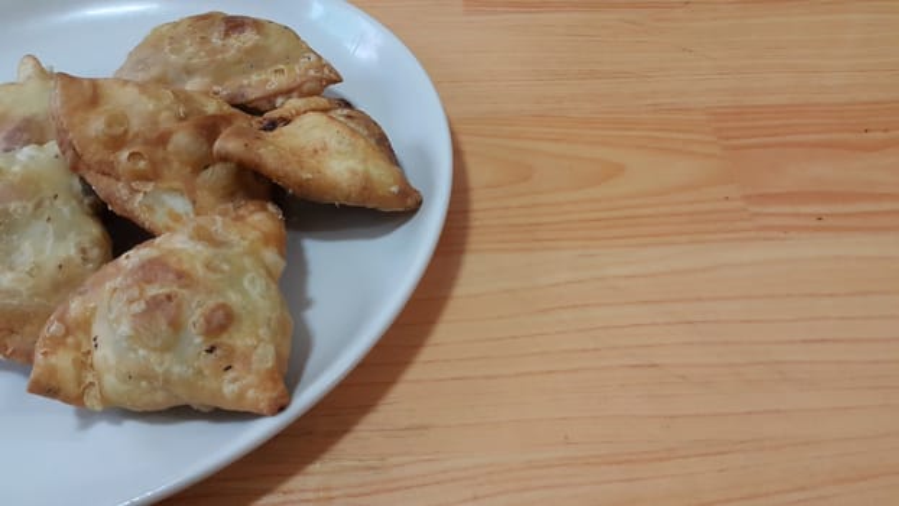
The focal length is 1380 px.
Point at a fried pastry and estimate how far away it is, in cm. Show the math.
Position in the image: (178, 323)
Opposite edges: (28, 389), (282, 268)
Span in the image = √((282 − 28)² + (389 − 268)²) = 281 px
Actual span ≈ 9.0 cm
Depth = focal length × actual span ÷ span in the image = 1380 × 9.0 ÷ 281 = 44.2 cm
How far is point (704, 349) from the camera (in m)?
0.487
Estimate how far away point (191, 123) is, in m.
0.491
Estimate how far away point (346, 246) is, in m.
0.502
